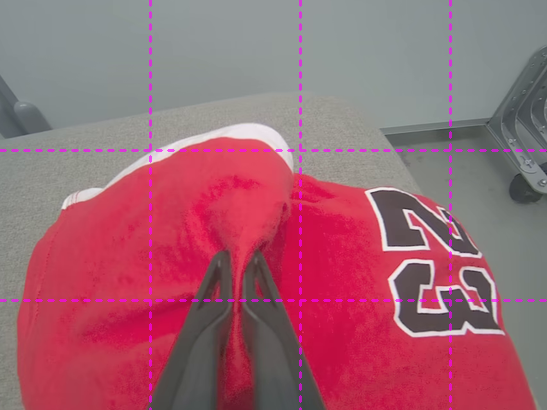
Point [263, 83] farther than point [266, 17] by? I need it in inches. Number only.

3.5

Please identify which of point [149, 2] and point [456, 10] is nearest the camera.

point [149, 2]

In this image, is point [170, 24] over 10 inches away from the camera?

Yes.

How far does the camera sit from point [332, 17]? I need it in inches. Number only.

22.0

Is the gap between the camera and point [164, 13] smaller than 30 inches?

Yes.

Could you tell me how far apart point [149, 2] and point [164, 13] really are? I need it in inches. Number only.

1.0

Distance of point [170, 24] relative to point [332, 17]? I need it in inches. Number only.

10.4

